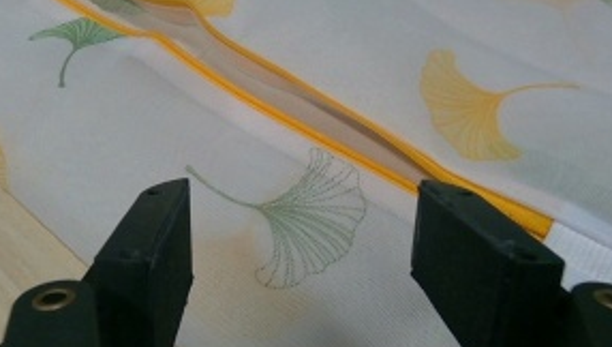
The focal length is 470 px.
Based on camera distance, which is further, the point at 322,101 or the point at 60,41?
the point at 60,41

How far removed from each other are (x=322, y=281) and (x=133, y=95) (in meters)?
0.11

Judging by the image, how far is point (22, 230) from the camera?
0.15 meters

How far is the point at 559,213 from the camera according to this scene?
0.501 feet

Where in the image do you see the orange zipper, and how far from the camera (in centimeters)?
(337, 148), 16.9 centimeters

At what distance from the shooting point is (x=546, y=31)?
203 millimetres

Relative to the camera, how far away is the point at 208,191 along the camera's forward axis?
160 millimetres

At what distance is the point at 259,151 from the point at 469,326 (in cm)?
10.4

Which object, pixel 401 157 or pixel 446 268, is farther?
pixel 401 157

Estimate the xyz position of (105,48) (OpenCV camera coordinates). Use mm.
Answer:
(-90, -57, 203)

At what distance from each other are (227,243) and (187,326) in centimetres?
2.9

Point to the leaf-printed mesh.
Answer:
(281, 238)

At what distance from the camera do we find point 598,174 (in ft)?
0.53

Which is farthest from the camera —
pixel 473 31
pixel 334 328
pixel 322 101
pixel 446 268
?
pixel 473 31

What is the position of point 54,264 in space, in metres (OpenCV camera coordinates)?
(-0.083, 0.030, 0.145)

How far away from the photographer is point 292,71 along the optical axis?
0.19 metres

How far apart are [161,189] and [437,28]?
0.501ft

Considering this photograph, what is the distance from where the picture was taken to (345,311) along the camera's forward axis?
0.14 m

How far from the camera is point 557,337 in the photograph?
71mm
